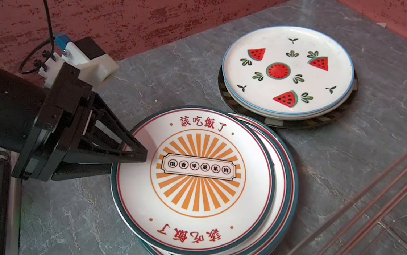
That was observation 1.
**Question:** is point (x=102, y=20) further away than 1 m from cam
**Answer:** No

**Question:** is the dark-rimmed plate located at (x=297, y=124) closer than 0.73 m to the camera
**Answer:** Yes

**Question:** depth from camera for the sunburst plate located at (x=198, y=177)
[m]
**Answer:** 0.29 m

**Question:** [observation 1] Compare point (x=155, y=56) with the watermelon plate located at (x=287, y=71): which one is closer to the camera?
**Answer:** The watermelon plate located at (x=287, y=71)

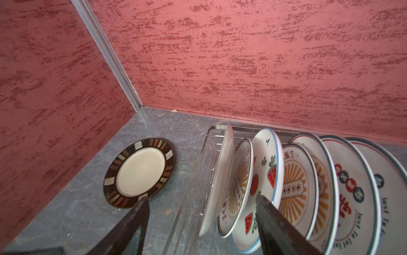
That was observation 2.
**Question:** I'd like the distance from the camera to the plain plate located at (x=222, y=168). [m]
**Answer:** 0.21 m

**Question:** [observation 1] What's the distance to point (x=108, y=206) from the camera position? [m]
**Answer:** 0.33 m

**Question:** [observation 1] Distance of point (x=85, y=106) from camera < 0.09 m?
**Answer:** No

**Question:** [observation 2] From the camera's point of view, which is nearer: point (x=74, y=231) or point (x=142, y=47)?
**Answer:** Point (x=74, y=231)

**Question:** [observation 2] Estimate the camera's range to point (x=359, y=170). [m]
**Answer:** 0.19 m

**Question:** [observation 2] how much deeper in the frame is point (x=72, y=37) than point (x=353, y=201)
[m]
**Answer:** 0.30 m

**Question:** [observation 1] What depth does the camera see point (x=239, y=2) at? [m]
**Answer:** 0.63 m

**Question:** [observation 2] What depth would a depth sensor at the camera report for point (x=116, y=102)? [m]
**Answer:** 0.68 m

